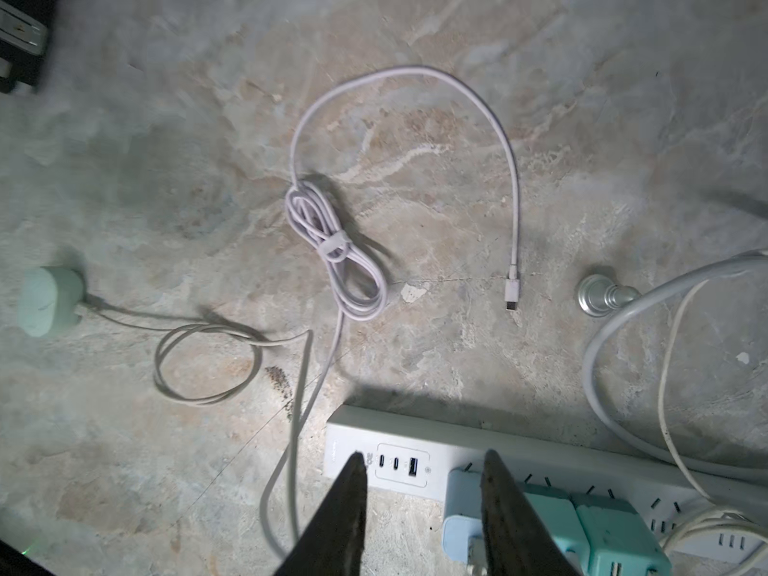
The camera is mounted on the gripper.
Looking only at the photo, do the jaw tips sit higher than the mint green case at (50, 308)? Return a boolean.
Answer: False.
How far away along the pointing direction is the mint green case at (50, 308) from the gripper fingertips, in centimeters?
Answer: Measured along the approach axis, the fingertips are short of the mint green case at (50, 308) by 18.3 centimeters.
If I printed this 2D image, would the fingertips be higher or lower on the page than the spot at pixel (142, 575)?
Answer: The fingertips are higher in the 2D image.
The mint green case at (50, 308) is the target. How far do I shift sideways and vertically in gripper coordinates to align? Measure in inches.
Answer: In the gripper frame, pointing the fingers straight at the mint green case at (50, 308) calls for a shift of 13.0 inches left and 2.3 inches down.
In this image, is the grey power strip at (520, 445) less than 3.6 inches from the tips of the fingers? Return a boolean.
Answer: False
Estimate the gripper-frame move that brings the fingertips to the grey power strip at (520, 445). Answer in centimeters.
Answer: Using the gripper's own axes, the move from the fingertips to the grey power strip at (520, 445) is 7.6 centimeters right, 12.1 centimeters down and 10.5 centimeters forward.
